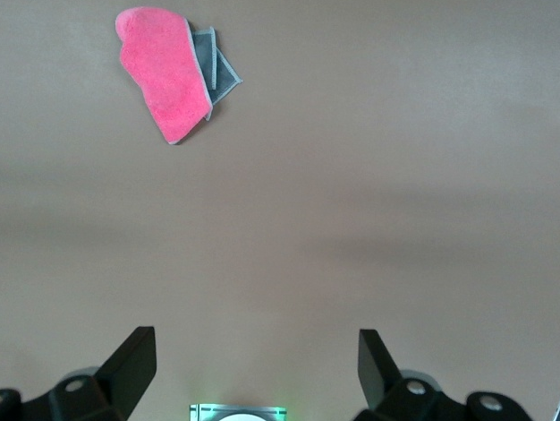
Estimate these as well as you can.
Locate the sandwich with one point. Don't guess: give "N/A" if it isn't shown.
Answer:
N/A
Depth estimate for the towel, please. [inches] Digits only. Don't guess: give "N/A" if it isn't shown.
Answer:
19.5
